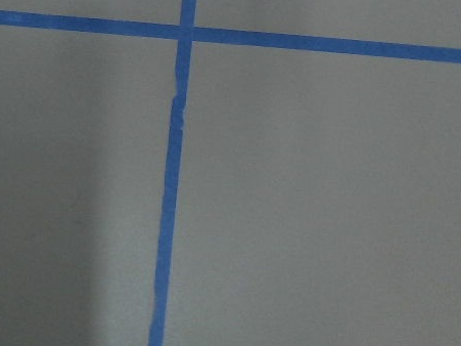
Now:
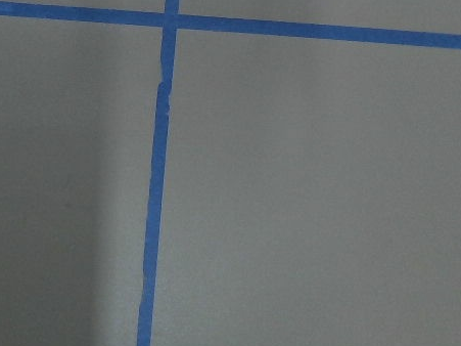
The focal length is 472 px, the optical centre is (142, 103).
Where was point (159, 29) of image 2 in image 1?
[175, 41]
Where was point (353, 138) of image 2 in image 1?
[369, 155]
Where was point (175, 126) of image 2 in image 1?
[189, 141]
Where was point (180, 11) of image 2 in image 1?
[196, 24]
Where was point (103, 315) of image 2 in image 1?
[114, 336]
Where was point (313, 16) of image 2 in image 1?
[331, 31]
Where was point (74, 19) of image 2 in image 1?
[86, 31]
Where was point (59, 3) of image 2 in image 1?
[71, 13]
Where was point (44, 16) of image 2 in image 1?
[55, 27]
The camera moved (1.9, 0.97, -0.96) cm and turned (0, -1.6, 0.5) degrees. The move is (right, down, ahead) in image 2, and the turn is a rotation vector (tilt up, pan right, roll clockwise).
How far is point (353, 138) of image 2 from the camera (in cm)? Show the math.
In image 1: (369, 155)
Lens distortion: small
Without the rotation = (369, 155) rotated by (0, 1.6, -0.5) degrees = (386, 154)
Parallax in x = 386 - 353 = 33 px
Pixels from centre = 386 - 142 = 244 px
Depth = (focal length · move right - pixels from centre · move ahead) / parallax = (472 · 1.9 - 244 · (-0.96)) / 33 = (896.8 - (-234.24)) / 33 = 1131.04 / 33 = 34.3 cm
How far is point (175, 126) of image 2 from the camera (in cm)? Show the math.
In image 1: (189, 141)
Lens distortion: small
Without the rotation = (189, 141) rotated by (0, 1.6, -0.5) degrees = (203, 141)
Parallax in x = 203 - 175 = 28 px
Pixels from centre = 203 - 142 = 61 px
Depth = (focal length · move right - pixels from centre · move ahead) / parallax = (472 · 1.9 - 61 · (-0.96)) / 28 = (896.8 - (-58.56)) / 28 = 955.36 / 28 = 34.1 cm
